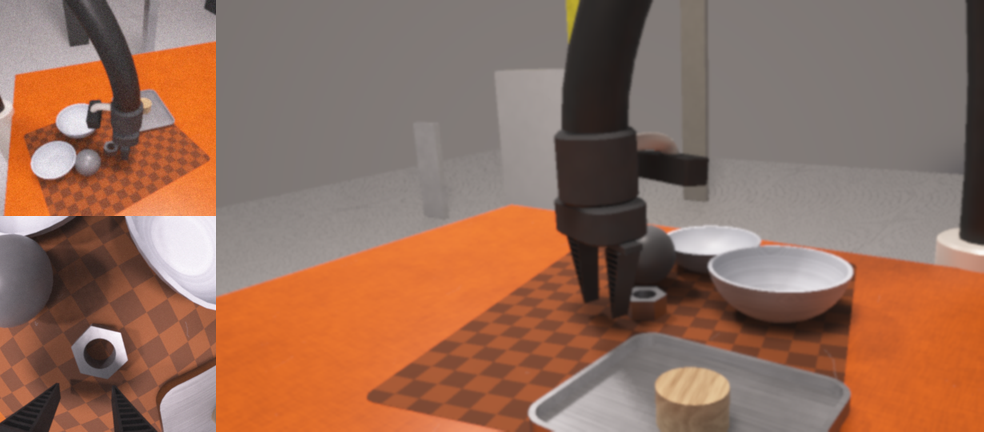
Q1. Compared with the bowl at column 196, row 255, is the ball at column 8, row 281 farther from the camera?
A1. No.

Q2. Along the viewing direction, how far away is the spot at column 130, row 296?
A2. 10.6 centimeters.

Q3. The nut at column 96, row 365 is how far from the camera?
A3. 10.0 centimeters.

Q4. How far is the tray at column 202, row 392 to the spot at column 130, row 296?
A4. 11.7 centimeters.

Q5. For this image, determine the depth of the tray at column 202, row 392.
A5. 11.7 centimeters.

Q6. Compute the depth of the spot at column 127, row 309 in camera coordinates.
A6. 10.7 centimeters.

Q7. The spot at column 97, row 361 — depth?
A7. 10.7 centimeters.

